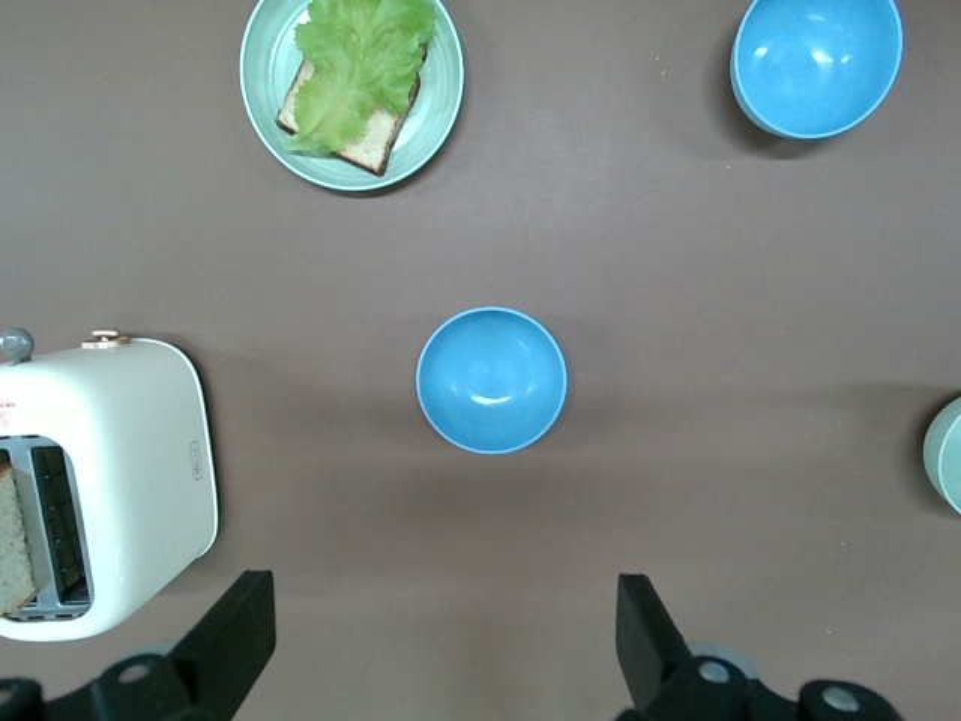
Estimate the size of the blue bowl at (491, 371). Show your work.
True size ≈ 13.6 cm
Edges: (416, 380), (566, 380)
Size in the image = 566 - 416 = 150 px
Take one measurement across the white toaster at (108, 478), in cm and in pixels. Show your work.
True size ≈ 25.6 cm
Edges: (108, 331), (108, 628)
Size in the image = 628 - 331 = 297 px
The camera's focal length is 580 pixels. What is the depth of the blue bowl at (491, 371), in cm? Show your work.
Depth = focal length · true size / size in the image = 580 · 13.6 / 150 = 52.6 cm
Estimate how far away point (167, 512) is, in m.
0.501
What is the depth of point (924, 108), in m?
0.521
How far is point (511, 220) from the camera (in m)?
0.549
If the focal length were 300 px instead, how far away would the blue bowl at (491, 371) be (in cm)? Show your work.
Depth = focal length · true size / size in the image = 300 · 13.6 / 150 = 27.2 cm
